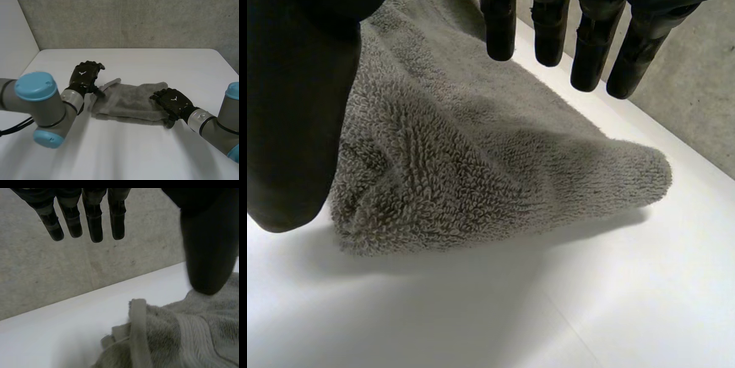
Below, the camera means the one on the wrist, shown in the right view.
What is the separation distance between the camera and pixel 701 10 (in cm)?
55.2

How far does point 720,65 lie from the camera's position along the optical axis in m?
0.544

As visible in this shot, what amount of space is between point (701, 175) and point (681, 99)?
6.89 inches

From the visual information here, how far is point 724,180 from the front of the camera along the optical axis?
20.25 inches

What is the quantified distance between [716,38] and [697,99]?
0.322 feet

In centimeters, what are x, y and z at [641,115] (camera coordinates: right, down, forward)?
(26.9, -12.1, 59.6)

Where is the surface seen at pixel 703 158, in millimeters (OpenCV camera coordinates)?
(353, -41, 555)

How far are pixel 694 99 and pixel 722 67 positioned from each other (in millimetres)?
60

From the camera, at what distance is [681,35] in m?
0.575

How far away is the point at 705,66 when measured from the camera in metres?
0.556

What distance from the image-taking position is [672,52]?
0.587 m

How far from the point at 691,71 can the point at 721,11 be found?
94 mm

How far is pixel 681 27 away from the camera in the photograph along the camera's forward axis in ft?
1.885

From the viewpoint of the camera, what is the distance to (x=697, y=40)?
56.0 centimetres

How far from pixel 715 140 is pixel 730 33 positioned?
0.167 metres

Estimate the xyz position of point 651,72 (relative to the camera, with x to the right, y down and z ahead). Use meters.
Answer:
(0.295, -0.204, 0.613)

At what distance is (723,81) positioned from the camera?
1.780 ft
